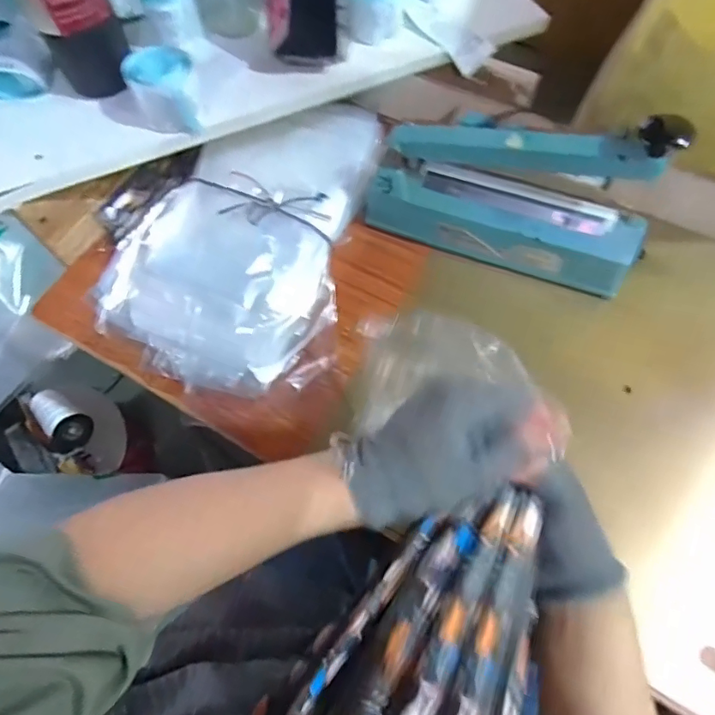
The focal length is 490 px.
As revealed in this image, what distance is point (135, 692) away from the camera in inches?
16.32

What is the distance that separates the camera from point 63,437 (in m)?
0.767

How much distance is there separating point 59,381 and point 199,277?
65.0cm

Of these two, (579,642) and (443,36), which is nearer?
(579,642)

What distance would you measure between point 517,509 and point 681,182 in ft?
1.572

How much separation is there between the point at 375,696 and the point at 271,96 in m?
0.574

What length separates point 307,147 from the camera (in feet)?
2.124

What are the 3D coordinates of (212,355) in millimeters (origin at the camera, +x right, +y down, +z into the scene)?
(-159, -2, 537)

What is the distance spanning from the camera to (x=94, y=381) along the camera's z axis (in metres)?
1.058

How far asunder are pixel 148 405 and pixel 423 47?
876 mm

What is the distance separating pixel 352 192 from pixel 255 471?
41.3 centimetres

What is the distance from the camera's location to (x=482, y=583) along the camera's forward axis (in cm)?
29.4

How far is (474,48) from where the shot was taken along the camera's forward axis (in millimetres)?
581

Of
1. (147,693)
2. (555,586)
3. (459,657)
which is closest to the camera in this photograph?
(459,657)

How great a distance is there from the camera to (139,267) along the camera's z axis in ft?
1.871

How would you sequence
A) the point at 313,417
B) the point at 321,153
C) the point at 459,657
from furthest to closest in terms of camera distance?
1. the point at 321,153
2. the point at 313,417
3. the point at 459,657

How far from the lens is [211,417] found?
20.98 inches

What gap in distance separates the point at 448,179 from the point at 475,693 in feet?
1.571

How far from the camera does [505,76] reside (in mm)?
593

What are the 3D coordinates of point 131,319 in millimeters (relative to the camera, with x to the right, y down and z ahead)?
(-260, -44, 566)

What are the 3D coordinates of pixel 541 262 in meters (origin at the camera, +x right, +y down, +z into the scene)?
(0.208, -0.107, 0.558)

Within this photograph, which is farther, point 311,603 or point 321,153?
point 321,153

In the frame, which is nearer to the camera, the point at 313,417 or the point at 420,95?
the point at 313,417
